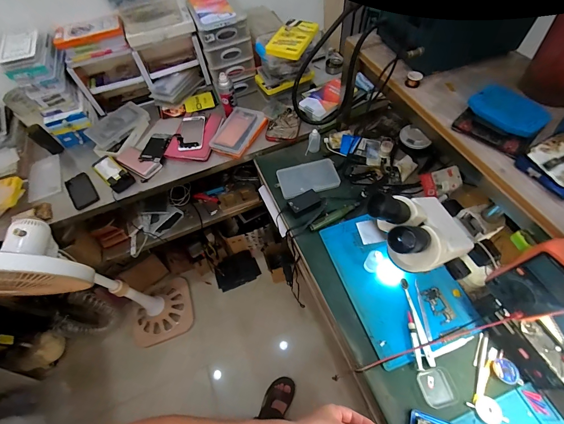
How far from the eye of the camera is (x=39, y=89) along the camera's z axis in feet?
2.607

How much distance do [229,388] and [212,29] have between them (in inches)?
56.04

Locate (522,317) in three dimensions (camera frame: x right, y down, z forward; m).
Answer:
(0.400, 0.175, 0.465)

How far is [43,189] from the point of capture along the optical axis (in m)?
0.863

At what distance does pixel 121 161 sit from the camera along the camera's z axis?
868 mm

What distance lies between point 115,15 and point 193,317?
1.263 meters

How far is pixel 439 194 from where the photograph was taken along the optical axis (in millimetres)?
779

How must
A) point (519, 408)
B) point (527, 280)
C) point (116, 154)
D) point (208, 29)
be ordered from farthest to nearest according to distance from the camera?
1. point (116, 154)
2. point (208, 29)
3. point (519, 408)
4. point (527, 280)

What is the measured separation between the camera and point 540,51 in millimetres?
498

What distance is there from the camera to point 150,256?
1370 millimetres

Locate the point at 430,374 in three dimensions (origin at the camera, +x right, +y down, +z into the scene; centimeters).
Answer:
(30.0, 32.6, 56.3)

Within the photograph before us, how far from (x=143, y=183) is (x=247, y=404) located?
3.495ft

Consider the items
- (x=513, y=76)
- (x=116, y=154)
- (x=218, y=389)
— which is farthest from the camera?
(x=218, y=389)

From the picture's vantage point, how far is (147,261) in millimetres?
1357

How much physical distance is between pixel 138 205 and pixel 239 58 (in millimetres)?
622

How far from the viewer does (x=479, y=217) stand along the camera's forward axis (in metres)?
0.551

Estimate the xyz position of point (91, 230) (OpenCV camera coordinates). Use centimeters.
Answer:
(-64.4, 6.2, 94.2)

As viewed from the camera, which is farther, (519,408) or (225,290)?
(225,290)

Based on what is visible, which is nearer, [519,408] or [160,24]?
[519,408]

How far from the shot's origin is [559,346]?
485 mm

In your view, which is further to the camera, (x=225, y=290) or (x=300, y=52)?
(x=225, y=290)

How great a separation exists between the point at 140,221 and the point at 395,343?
91.5cm

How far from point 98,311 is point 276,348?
83.2 centimetres
